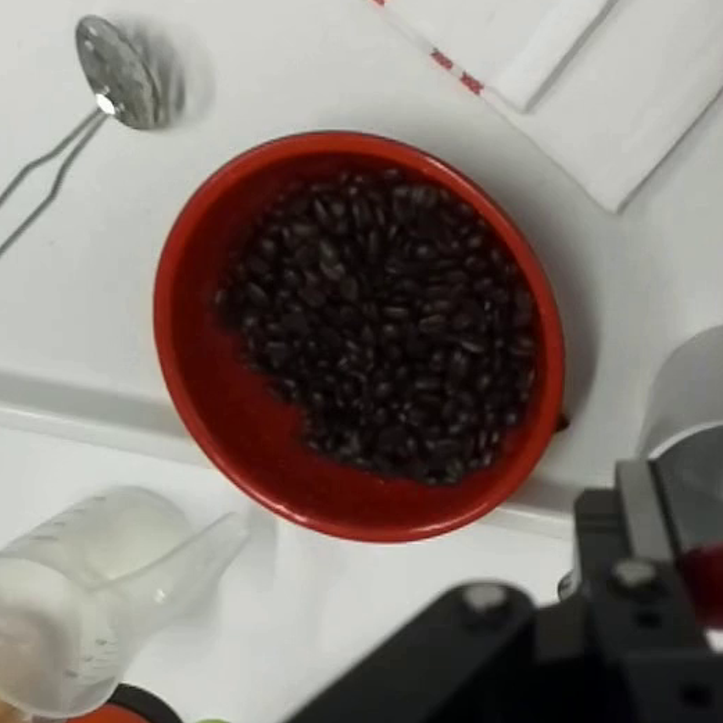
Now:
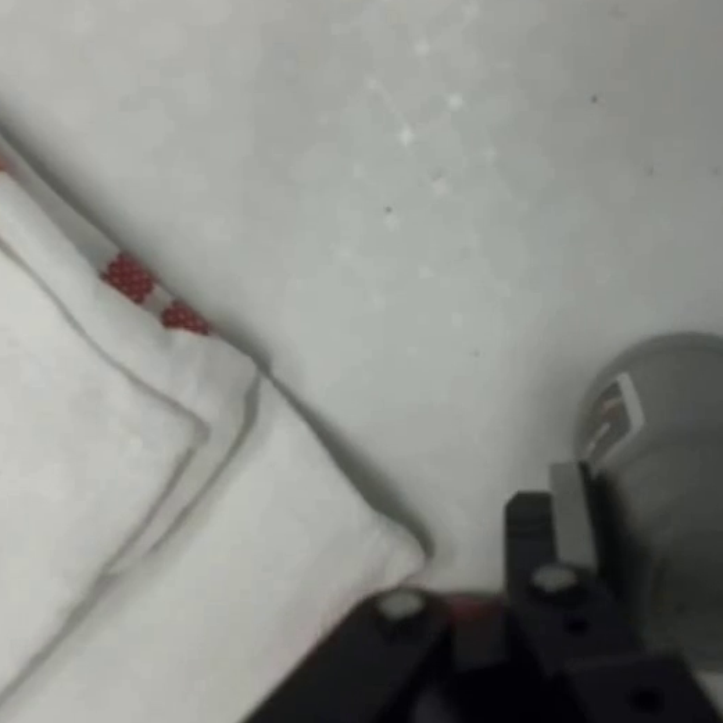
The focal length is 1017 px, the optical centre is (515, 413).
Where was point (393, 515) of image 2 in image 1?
out of view
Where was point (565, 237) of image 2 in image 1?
out of view
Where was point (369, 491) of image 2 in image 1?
out of view
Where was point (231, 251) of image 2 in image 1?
out of view
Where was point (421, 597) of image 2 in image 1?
on the gripper
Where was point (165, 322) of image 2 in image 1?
out of view
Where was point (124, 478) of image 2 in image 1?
out of view
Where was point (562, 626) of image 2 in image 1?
on the gripper
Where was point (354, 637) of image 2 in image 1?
on the gripper
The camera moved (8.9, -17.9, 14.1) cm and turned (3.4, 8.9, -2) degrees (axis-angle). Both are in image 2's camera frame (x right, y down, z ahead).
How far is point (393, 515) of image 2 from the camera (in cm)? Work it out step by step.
Match in image 1: out of view, so can't triangulate
Depth by eye: about 22.2 cm
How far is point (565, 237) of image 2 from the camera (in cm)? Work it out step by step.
Match in image 1: out of view, so can't triangulate
Depth by eye: about 20.1 cm
